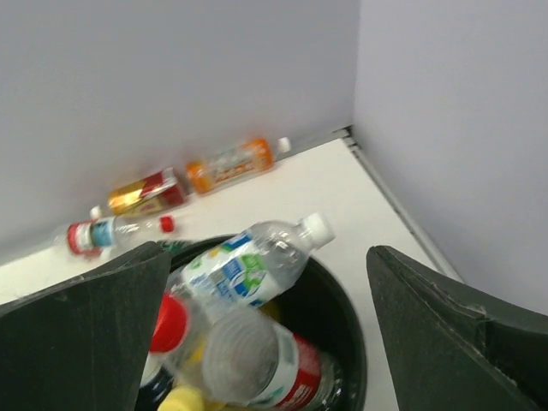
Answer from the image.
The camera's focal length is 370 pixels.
As the image shows it, is the blue-green labelled bottle at (x=251, y=265) left or right of the bin at (x=341, y=342)?
Left.
Up or down: where is the blue-green labelled bottle at (x=251, y=265) in the image relative to the bin at (x=341, y=342)?
Up.
